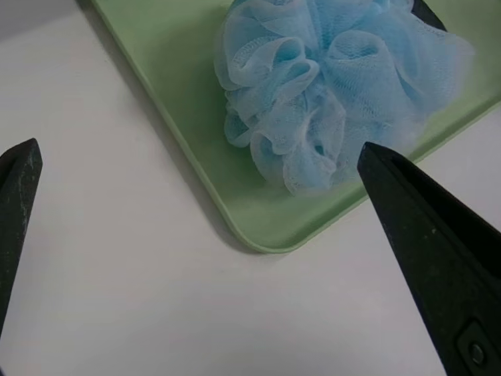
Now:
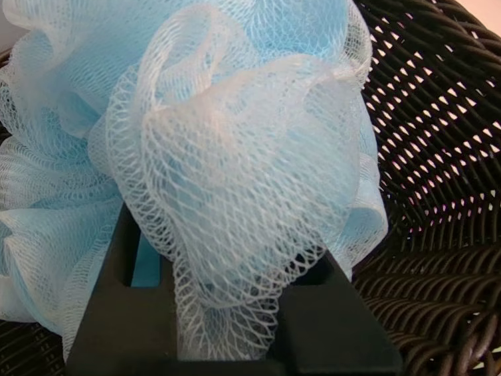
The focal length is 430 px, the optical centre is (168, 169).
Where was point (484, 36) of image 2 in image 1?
out of view
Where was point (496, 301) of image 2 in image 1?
out of view
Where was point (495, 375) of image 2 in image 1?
out of view
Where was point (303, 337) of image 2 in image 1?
on the gripper
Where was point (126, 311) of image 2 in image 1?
on the gripper
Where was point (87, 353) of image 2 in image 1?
on the gripper
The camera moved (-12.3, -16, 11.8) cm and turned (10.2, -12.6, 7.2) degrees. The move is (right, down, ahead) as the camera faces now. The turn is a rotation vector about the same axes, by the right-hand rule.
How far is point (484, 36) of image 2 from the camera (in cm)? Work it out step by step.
Same point in image 1: out of view, so can't triangulate
Estimated depth ~ 18.6 cm
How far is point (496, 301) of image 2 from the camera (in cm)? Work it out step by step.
Same point in image 1: out of view, so can't triangulate
Estimated depth ~ 15.2 cm
